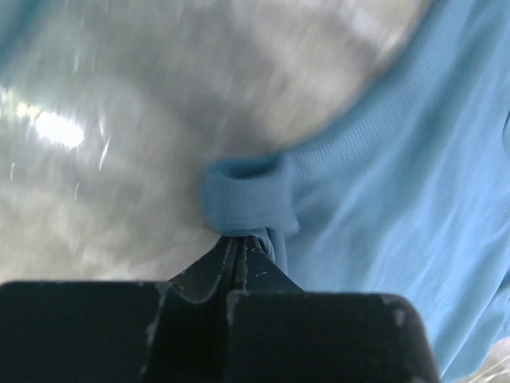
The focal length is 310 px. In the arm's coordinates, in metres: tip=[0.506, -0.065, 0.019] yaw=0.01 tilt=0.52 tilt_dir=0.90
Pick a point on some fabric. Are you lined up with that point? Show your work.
Fabric: at (390, 203)
Spot straight below the gripper: (239, 226)
Gap right in the image ≈ 0.089 m
Gap up in the image ≈ -0.001 m
Image right, in the arm's axes = (cos(yaw), sin(yaw)) = (cos(0.01), sin(0.01)) = (1.000, 0.010)
Image up, in the arm's axes = (-sin(yaw), cos(yaw)) = (-0.010, 1.000)
Move = gap right × image right + gap up × image up = 0.089 × (1.000, 0.010) + (-0.001) × (-0.010, 1.000) = (0.089, 0.000) m
New position = tip + move = (0.506, -0.065) + (0.089, 0.000) = (0.595, -0.065) m
Distance to move = √(0.089² + 0.000²) = 0.089 m
Lined up (within 0.02 m)? 0.089 ≥ 0.02, so no
